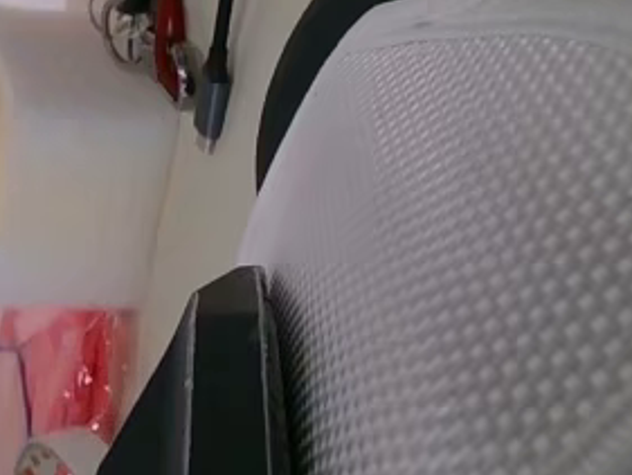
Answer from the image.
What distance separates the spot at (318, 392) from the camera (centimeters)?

6.8 cm

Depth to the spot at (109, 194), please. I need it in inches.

12.7 in

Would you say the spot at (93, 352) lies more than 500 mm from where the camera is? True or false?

False

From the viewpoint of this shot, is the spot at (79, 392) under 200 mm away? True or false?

False

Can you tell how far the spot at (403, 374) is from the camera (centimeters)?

6.3 cm

